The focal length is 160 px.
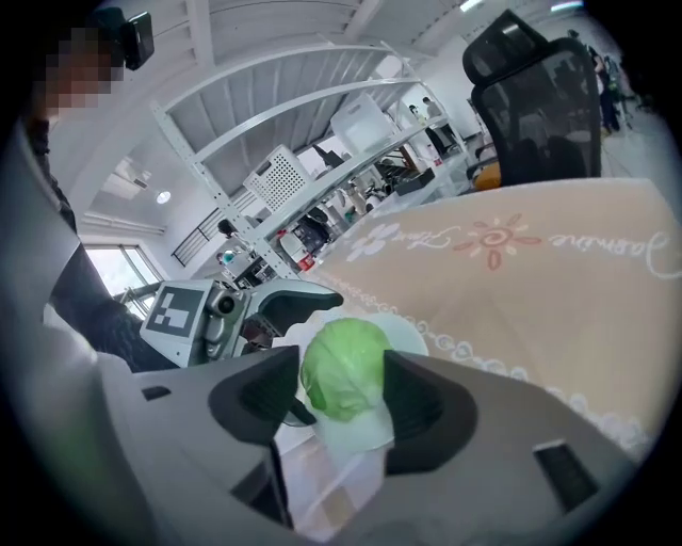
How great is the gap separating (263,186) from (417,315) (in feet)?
2.499

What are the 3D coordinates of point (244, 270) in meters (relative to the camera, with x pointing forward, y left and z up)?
(2.113, 1.416, -0.017)

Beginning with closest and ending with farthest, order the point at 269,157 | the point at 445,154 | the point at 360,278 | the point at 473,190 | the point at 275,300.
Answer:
the point at 275,300, the point at 360,278, the point at 269,157, the point at 473,190, the point at 445,154

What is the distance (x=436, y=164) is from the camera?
114.7 cm

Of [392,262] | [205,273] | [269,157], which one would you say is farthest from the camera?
[205,273]

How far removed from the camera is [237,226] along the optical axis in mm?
546

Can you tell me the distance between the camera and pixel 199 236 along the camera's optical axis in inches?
195.25

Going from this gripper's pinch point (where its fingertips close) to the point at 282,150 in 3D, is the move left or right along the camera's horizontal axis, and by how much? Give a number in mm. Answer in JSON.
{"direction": "left", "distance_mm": 246}

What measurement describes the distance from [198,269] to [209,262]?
51.9cm

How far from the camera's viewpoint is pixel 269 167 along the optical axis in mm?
595

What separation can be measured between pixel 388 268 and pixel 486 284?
17.2 cm

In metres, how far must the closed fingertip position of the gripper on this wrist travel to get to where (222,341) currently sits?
0.115

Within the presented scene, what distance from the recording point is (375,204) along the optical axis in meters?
1.786

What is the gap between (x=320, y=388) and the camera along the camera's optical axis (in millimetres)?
114

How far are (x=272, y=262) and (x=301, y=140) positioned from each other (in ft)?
3.468

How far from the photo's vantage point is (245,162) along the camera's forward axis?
780mm

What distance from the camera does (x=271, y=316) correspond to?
0.181m

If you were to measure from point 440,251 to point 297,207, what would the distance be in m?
0.576

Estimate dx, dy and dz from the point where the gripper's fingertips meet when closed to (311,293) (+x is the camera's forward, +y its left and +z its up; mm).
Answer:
(65, 27, 26)

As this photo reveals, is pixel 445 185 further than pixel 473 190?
Yes

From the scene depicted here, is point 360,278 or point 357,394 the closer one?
point 357,394

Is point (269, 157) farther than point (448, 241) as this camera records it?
Yes

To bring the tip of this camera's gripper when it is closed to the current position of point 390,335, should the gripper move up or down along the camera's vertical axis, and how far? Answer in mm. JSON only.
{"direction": "down", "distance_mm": 21}

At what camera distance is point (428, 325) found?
0.156m

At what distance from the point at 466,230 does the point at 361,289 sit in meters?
0.207

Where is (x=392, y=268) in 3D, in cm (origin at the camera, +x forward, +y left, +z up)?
(28.7, -9.1, 0.2)

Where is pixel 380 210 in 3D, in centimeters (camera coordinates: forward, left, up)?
(123.8, -30.9, 47.3)
